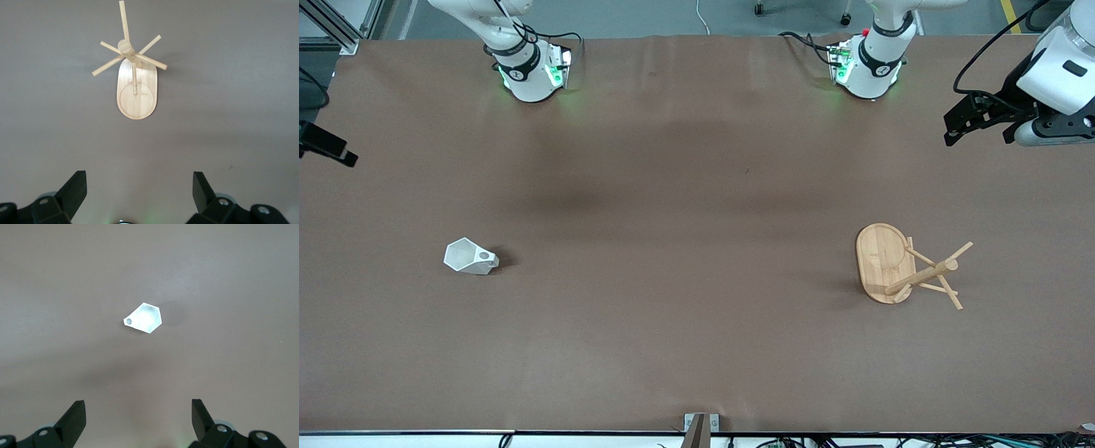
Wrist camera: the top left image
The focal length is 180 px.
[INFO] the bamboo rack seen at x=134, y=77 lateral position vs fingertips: 3.1 cm to the left
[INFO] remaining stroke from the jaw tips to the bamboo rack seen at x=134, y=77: 30.4 cm
